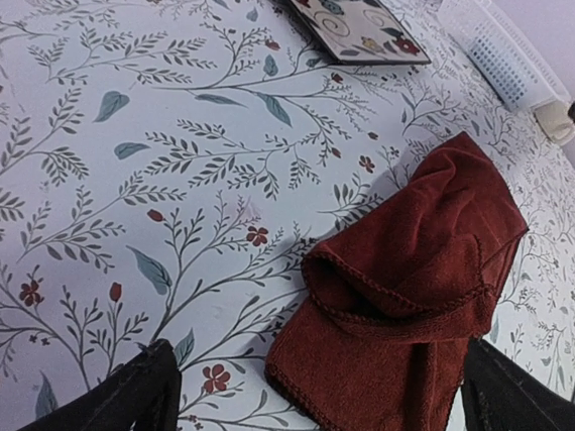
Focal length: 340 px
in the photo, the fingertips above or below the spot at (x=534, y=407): above
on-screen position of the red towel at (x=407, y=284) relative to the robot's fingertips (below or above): above
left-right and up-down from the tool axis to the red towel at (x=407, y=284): right 53 mm, down 54 mm
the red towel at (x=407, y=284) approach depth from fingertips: 96 mm
